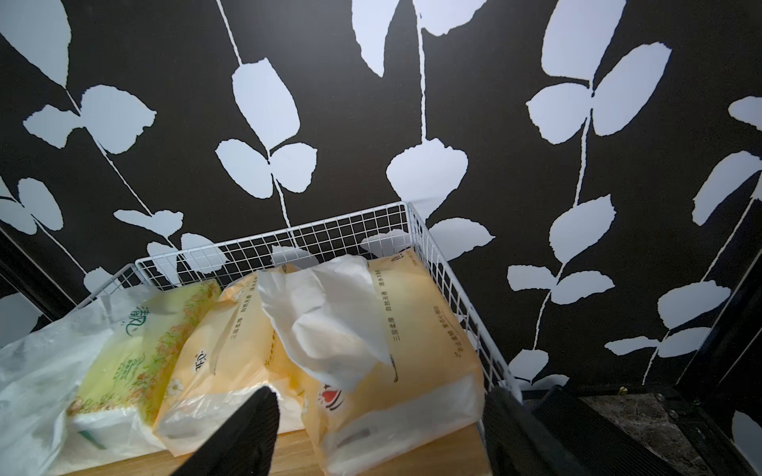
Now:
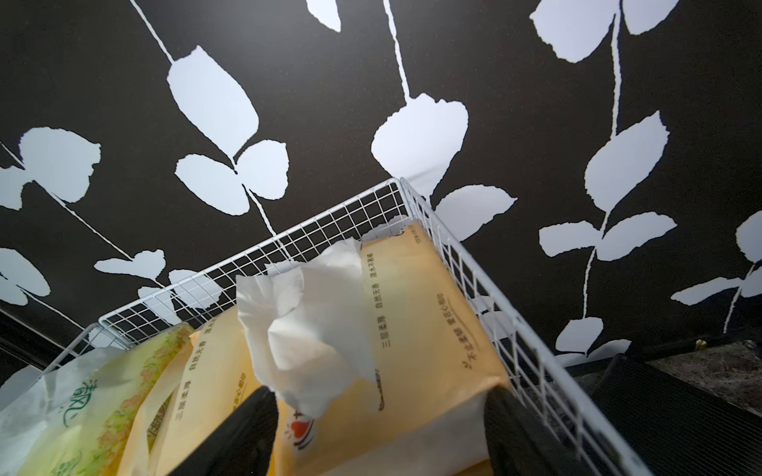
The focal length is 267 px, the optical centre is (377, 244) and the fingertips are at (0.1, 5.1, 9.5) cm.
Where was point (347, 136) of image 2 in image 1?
[369, 156]
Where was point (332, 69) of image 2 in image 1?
[369, 102]
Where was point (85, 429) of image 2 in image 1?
[145, 340]
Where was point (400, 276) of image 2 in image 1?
[403, 288]
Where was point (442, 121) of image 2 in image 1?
[447, 162]
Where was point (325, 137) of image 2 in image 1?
[351, 152]
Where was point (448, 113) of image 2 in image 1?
[452, 157]
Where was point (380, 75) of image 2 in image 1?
[405, 117]
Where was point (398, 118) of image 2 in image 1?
[412, 152]
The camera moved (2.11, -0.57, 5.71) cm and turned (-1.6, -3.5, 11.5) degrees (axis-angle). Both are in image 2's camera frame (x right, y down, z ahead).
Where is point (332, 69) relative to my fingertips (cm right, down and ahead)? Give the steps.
In image 1: (369, 102)
Lens distortion: small
With the camera's turn undone = (369, 102) rotated by (1.6, 3.5, -11.5) degrees = (356, 96)
Shift in y = 96 − 69 = 27 px
Pixels from centre = 96 − 244 = -148 px
Depth = (focal length × move down − pixels from centre × move ahead) / shift = (267 × (-0.57) − (-148) × 5.71) / 27 = (-152.19 − (-845.08)) / 27 = 692.89 / 27 = 25.7 cm
Right of the camera ≈ -4.3 cm
Down from the camera ≈ -15.8 cm
From the fingertips = (right, down, depth) − fingertips = (-4.3, -15.8, 25.7) − (0.1, 5.1, 9.5) = (-4.4, -20.9, 16.2) cm
Between the fingers? no
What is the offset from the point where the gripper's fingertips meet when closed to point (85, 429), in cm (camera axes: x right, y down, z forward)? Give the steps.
In image 1: (145, 340)
Lens distortion: small
With the camera's turn undone = (145, 340) rotated by (1.6, 3.5, -11.5) degrees = (196, 368)
Shift in x = 196 − 85 = 111 px
Pixels from centre = 196 − 377 = -181 px
Depth = (focal length × move right − pixels from centre × move ahead) / shift = (267 × 2.11 − (-181) × 5.71) / 111 = (563.37 − (-1033.51)) / 111 = 1596.88 / 111 = 14.4 cm
Right of the camera ≈ -15.8 cm
Down from the camera ≈ 9.4 cm
From the fingertips = (right, down, depth) − fingertips = (-15.8, 9.4, 14.4) − (0.1, 5.1, 9.5) = (-15.9, 4.3, 4.9) cm
Between the fingers? no
